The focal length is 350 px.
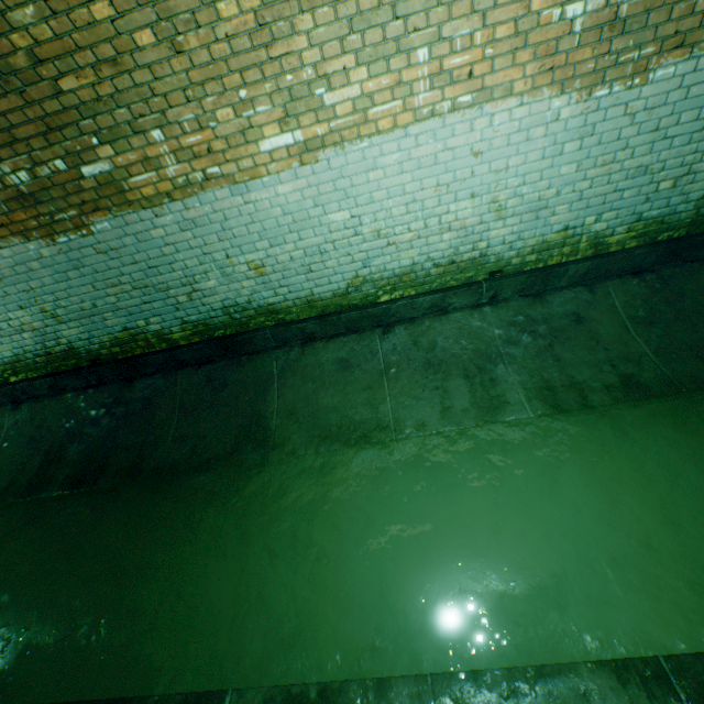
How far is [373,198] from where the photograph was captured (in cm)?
332

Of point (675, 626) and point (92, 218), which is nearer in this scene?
point (675, 626)

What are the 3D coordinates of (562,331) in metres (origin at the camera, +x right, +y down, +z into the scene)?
(2.19, -0.21, 3.66)

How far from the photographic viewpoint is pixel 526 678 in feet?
6.43

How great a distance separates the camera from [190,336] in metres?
4.31

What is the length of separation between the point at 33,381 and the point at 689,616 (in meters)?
6.74

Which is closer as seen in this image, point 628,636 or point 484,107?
point 628,636

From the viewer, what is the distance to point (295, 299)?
402 cm

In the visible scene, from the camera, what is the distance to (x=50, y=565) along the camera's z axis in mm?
3324

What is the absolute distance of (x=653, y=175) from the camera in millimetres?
3266

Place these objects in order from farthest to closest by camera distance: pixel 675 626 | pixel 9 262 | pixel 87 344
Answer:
pixel 87 344, pixel 9 262, pixel 675 626

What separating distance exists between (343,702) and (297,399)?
247 centimetres

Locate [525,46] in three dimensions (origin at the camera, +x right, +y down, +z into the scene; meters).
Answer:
(1.29, -2.27, 2.62)

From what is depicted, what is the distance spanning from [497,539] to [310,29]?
12.9 feet

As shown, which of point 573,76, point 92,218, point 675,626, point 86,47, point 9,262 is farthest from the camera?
point 9,262

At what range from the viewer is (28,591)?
3184 mm

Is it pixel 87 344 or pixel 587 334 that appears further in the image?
pixel 87 344

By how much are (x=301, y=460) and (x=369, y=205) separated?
2.58 metres

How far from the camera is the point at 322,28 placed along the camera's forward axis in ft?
8.14

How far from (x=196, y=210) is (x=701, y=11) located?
4.21m

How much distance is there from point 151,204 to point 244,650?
374cm

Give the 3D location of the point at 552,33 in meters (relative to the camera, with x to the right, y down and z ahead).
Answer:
(1.47, -2.33, 2.58)

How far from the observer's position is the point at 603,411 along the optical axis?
316 cm
